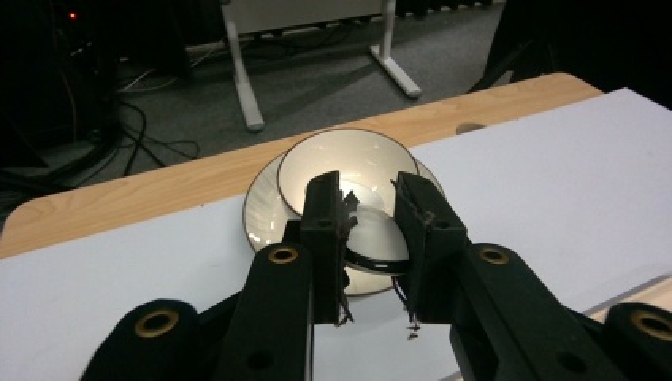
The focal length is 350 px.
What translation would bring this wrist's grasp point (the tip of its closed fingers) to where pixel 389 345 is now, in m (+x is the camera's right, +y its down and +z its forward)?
(0.030, 0.107, 0.142)

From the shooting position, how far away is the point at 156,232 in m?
0.33

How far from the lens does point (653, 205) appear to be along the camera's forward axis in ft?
1.14

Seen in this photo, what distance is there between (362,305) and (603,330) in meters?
0.23

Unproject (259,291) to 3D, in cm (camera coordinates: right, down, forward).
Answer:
(-1.4, 1.8, 6.1)

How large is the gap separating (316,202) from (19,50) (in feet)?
4.59

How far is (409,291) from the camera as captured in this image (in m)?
0.09

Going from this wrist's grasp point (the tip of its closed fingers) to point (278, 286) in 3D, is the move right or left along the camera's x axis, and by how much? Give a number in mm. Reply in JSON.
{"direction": "left", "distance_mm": 20}

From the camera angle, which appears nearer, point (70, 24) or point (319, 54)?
point (70, 24)

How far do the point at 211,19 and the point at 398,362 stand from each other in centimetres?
181.4

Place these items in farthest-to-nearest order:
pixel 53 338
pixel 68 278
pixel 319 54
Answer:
pixel 319 54, pixel 68 278, pixel 53 338

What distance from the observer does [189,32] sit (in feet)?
5.52

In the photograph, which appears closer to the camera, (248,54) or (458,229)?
(458,229)

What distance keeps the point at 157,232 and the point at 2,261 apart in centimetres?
13.2

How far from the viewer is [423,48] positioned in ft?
6.38

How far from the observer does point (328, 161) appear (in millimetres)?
318

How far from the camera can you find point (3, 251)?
1.102 feet

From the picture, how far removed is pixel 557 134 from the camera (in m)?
0.42

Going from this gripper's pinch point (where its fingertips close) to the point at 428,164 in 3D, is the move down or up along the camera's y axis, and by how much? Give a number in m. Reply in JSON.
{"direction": "up", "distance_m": 0.037}

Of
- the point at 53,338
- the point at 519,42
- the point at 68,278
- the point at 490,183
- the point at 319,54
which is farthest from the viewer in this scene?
the point at 319,54

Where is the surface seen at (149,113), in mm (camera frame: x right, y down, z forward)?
(-854, -354, 1567)

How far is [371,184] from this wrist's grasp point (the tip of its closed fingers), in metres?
0.21

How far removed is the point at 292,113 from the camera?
1.55m

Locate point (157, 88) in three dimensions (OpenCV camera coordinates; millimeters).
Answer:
(-893, -513, 1711)

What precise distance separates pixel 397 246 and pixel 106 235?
329mm

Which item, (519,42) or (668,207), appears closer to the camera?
(668,207)

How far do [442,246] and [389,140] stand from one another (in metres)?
0.23
